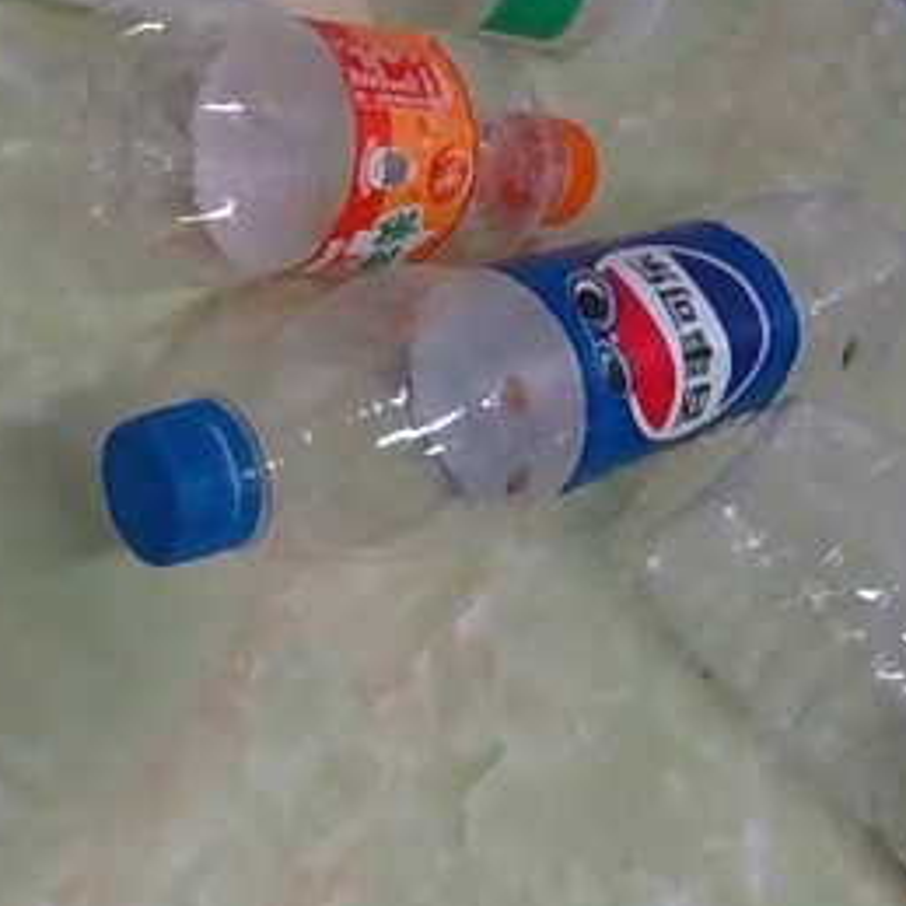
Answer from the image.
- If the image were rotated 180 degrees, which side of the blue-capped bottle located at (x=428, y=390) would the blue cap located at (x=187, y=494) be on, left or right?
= right
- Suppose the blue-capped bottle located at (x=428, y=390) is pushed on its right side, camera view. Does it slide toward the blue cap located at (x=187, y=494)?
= yes
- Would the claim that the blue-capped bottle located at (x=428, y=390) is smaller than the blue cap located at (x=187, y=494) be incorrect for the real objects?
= yes
